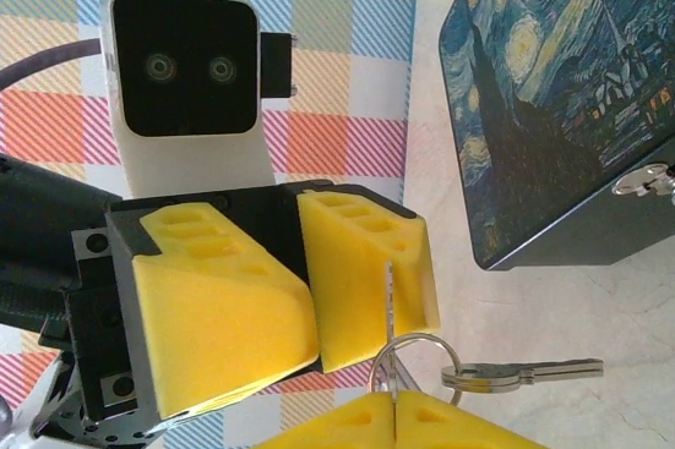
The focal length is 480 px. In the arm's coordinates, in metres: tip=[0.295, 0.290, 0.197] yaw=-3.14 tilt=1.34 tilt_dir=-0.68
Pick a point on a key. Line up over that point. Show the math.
Key: pixel (390, 302)
Spot straight below the gripper: right of the picture
Error right in the picture ≈ -0.009 m
Error up in the picture ≈ 0.023 m
Picture right, in the arm's axes = (cos(yaw), sin(yaw)) = (cos(-3.14), sin(-3.14)) = (-1.000, -0.002)
Picture up, in the arm's axes = (-sin(yaw), cos(yaw)) = (0.002, -1.000)
Move = error right × picture right + error up × picture up = -0.009 × (-1.000, -0.002) + 0.023 × (0.002, -1.000) = (0.009, -0.023) m
New position = tip + move = (0.295, 0.290) + (0.009, -0.023) = (0.304, 0.267) m
Length of the move = √(0.009² + (-0.023)²) = 0.025 m
Already lined up (within 0.02 m)? 0.025 ≥ 0.02, so no
